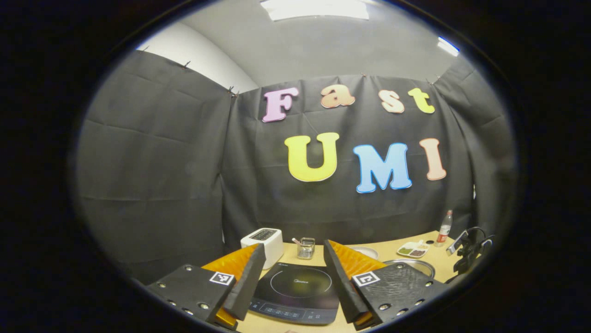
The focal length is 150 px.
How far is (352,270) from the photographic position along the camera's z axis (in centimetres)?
8.0

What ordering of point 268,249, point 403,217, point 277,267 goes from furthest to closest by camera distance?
point 403,217, point 268,249, point 277,267

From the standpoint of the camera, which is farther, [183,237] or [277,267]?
[183,237]

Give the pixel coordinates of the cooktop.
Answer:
(295, 286)

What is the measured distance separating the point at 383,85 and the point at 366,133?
1.978 ft

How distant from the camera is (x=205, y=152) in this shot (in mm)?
910

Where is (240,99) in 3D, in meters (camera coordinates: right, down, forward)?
(-0.524, -0.756, 1.186)

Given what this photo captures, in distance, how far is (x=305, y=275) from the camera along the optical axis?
0.42m

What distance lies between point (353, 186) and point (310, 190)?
258mm

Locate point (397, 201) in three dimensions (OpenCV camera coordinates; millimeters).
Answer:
(630, 224, 738)

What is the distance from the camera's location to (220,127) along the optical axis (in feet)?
3.48

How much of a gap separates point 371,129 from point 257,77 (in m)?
2.41

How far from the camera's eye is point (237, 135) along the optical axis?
1.06 meters

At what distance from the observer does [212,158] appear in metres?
0.96

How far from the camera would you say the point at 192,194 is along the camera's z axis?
29.68 inches

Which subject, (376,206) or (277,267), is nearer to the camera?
(277,267)

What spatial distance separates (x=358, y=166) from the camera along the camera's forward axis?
0.83m

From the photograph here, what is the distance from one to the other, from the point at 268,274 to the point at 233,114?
129.6 cm
